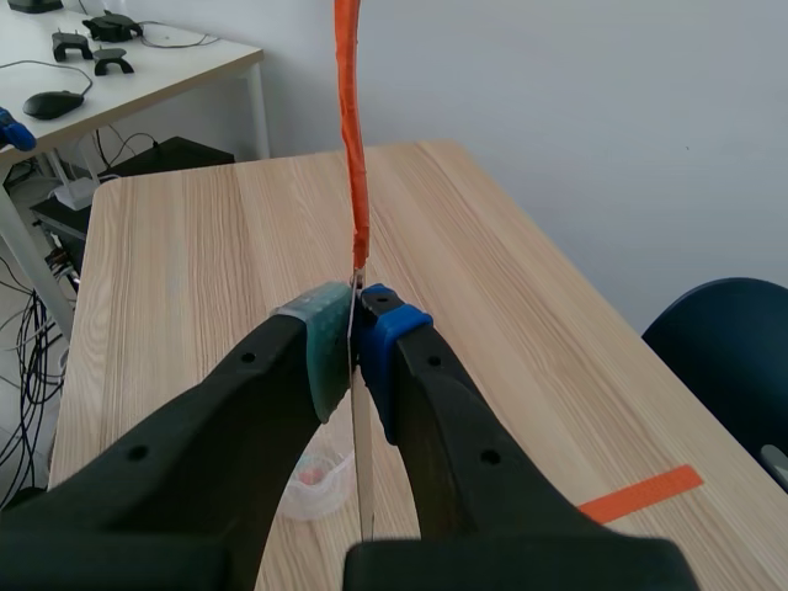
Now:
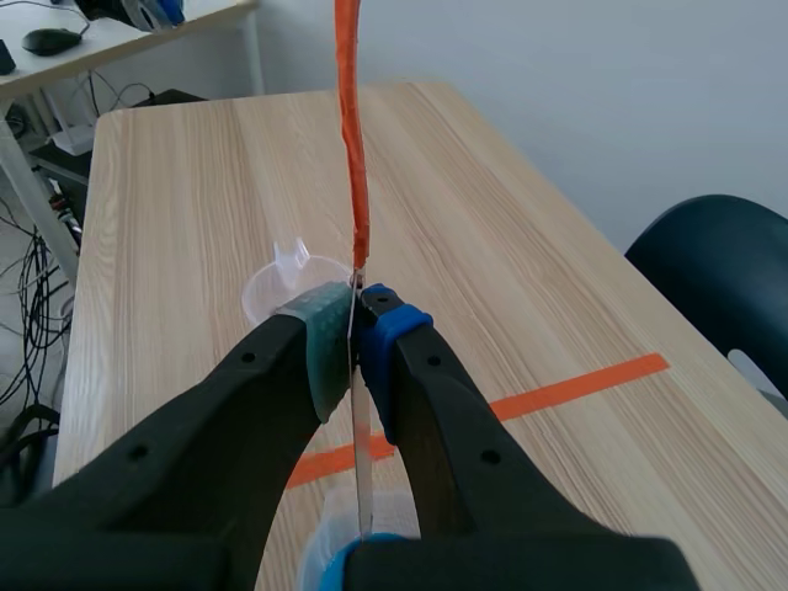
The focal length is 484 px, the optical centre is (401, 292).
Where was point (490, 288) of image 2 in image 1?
[503, 386]
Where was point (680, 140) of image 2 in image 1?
[695, 197]
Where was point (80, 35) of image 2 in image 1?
[82, 95]
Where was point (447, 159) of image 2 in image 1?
[455, 229]
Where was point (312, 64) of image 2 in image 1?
[316, 114]
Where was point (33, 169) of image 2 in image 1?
[34, 224]
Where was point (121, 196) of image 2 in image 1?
[113, 278]
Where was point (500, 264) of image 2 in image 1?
[513, 355]
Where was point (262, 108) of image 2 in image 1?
[264, 174]
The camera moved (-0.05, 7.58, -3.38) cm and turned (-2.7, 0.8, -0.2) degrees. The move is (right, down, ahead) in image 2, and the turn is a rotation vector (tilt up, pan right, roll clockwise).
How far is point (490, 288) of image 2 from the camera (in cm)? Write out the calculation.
Match in image 1: (503, 386)
Lens distortion: small
Without the rotation = (503, 386) rotated by (2.7, -0.8, 0.2) degrees = (495, 363)
Disparity in y = 363 - 288 = 75 px
Pixels from centre = 363 - 292 = 71 px
Depth = (focal length * move down - pixels from centre * move ahead) / disparity = (484 * 7.58 - 71 * (-3.38)) / 75 = (3668.72 - (-239.98)) / 75 = 3908.7 / 75 = 52.1 cm
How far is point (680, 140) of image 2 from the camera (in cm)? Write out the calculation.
Match in image 1: (695, 197)
Lens distortion: small
Without the rotation = (695, 197) rotated by (2.7, -0.8, 0.2) degrees = (689, 175)
Disparity in y = 175 - 140 = 35 px
Pixels from centre = 175 - 292 = -117 px
Depth = (focal length * move down - pixels from centre * move ahead) / disparity = (484 * 7.58 - (-117) * (-3.38)) / 35 = (3668.72 - 395.46) / 35 = 3273.26 / 35 = 93.5 cm
